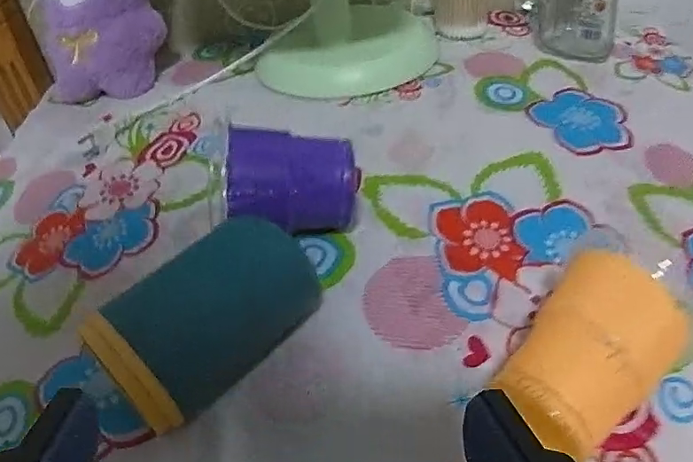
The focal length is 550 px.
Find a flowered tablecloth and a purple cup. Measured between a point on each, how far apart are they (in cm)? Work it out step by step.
Flowered tablecloth: pixel (550, 195), depth: about 31.3 cm
Purple cup: pixel (289, 182), depth: about 29.2 cm
Difference in the image plane: about 16.6 cm
Depth difference = 31.3 - 29.2 = 2.1 cm
Distance = sqrt(difference in the image plane^2 + depth difference^2) = sqrt(16.6^2 + 2.1^2) = 16.7 cm
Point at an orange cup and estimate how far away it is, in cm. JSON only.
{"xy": [595, 346], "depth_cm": 17.6}
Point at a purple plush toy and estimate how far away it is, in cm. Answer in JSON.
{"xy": [98, 0], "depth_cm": 46.4}
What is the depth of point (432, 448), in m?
0.221
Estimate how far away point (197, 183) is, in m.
0.393
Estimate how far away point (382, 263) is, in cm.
30.3
